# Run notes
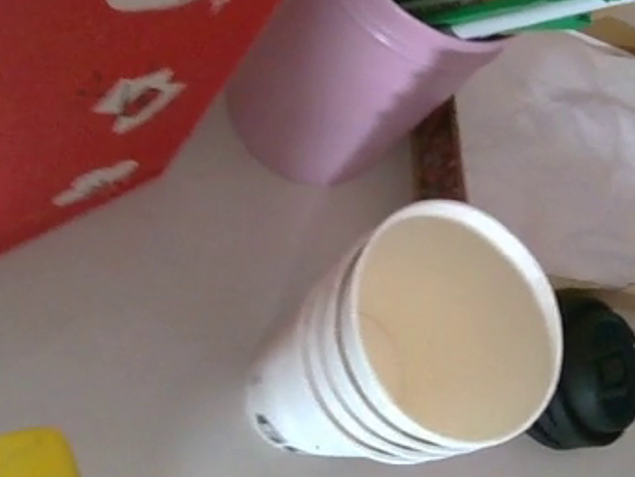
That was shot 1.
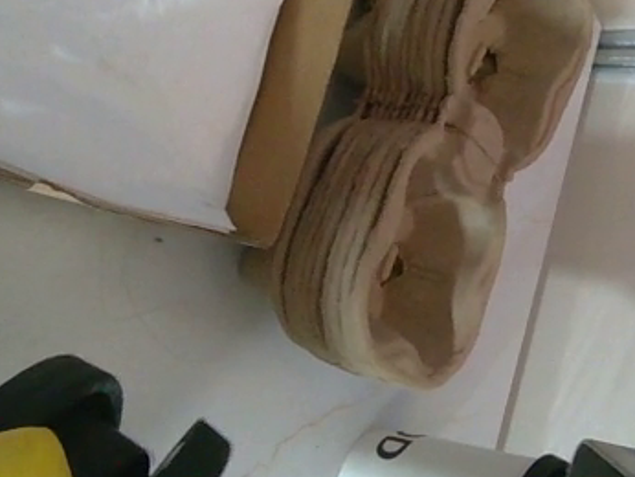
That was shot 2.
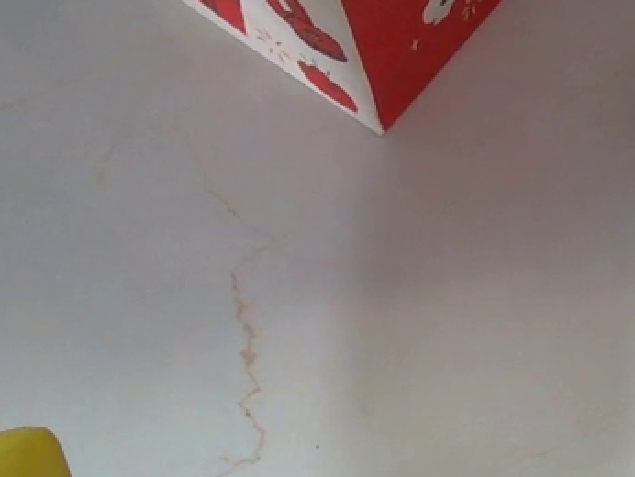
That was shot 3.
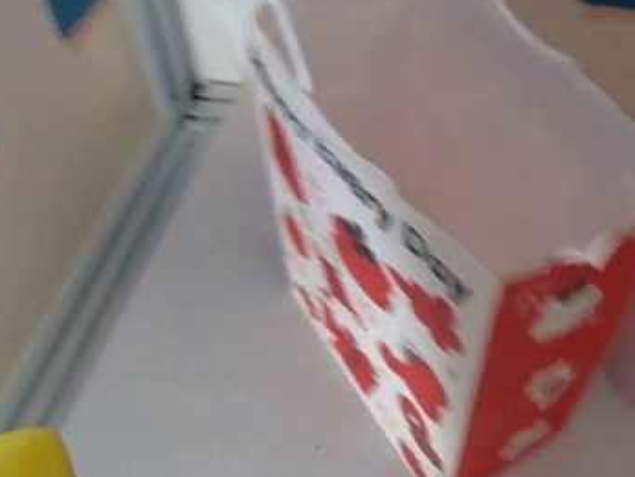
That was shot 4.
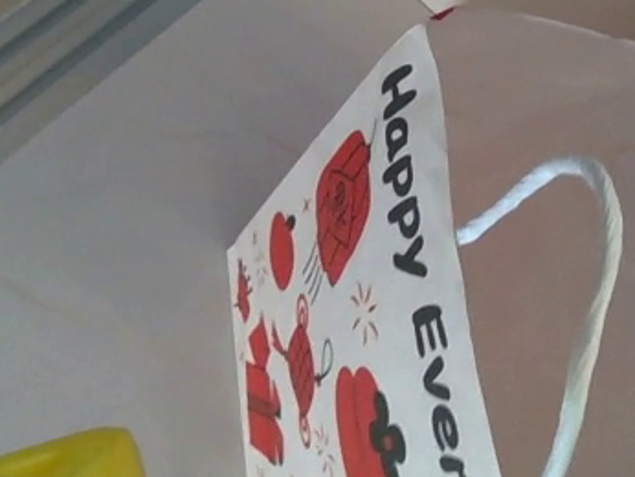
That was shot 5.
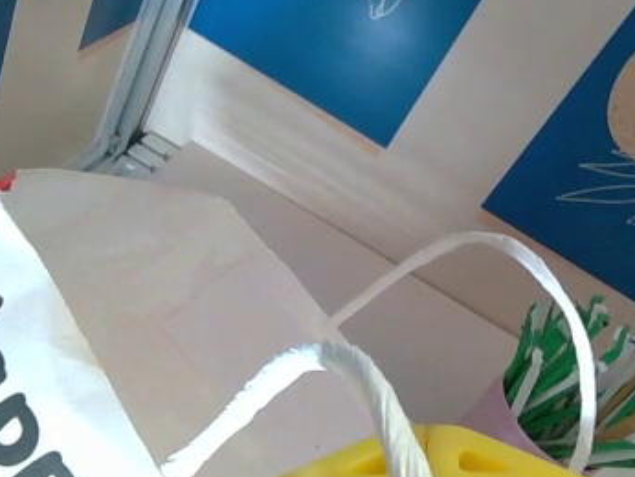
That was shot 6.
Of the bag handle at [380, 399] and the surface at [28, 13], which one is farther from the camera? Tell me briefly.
The surface at [28, 13] sits farther back.
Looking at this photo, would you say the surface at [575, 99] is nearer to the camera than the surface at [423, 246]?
yep
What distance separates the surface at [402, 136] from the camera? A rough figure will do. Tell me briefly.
Depth: 0.77 m.
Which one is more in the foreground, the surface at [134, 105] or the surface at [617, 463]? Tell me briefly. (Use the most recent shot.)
Looks like the surface at [617, 463].
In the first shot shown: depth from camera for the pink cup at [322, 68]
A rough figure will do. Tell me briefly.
About 0.34 m.
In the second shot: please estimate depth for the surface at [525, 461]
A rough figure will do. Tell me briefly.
Estimated at 0.36 m.
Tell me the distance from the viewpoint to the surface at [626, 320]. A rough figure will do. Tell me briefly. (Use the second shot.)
Roughly 0.60 m from the viewpoint.
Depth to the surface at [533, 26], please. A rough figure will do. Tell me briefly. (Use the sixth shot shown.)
Approximately 0.66 m.
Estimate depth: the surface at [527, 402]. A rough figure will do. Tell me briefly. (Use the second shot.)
That's 0.63 m.
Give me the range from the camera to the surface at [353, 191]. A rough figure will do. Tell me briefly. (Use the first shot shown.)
0.44 m, roughly.
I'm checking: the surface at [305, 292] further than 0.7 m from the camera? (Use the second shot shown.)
nope
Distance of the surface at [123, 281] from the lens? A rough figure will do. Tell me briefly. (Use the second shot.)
About 0.28 m from the camera.
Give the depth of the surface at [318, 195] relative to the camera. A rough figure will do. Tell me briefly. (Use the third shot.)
About 0.35 m.
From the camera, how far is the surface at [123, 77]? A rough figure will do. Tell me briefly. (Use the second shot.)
0.23 m from the camera.
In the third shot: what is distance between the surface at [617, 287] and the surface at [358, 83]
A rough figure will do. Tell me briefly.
0.14 m or so.
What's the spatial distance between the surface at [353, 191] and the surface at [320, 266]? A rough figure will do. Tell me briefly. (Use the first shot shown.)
That's roughly 0.05 m.
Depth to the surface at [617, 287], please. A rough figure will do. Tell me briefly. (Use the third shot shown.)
Around 0.30 m.
